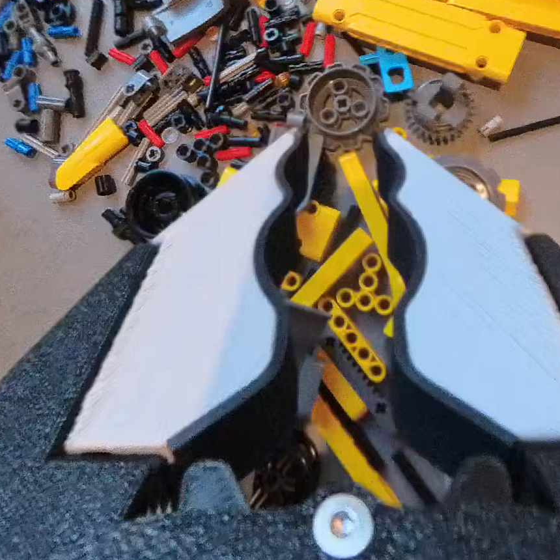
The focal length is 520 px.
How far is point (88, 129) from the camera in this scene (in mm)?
261

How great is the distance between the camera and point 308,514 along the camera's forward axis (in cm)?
5.8

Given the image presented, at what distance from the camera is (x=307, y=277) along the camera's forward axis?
0.227 meters

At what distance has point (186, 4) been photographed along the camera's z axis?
0.791ft

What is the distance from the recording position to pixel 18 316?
26.9 cm

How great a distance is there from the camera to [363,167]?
22.2cm

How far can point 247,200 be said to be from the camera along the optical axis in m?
0.107

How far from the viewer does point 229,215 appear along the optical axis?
0.103m

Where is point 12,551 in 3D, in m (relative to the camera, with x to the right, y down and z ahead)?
(-0.026, 0.026, 0.063)

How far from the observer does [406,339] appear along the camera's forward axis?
0.077 meters
